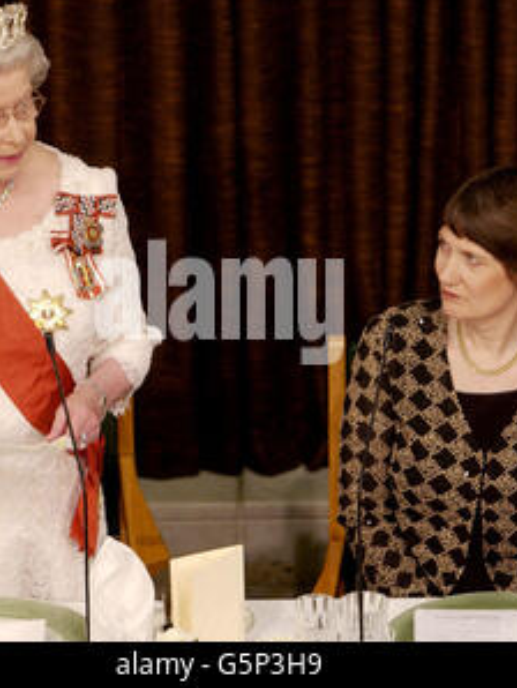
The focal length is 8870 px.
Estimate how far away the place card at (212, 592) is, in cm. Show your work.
Edges: (207, 550), (207, 641)
Actual size: about 12.7 cm
Apparent size = 641 - 550 = 91 px
Distance from the camera = focal length * actual size / apparent size = 8870 * 12.7 / 91 = 1237.9 cm
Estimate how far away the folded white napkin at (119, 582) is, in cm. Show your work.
Edges: (112, 537), (112, 641)
Actual size: about 14.5 cm
Apparent size = 641 - 537 = 104 px
Distance from the camera = focal length * actual size / apparent size = 8870 * 14.5 / 104 = 1236.7 cm
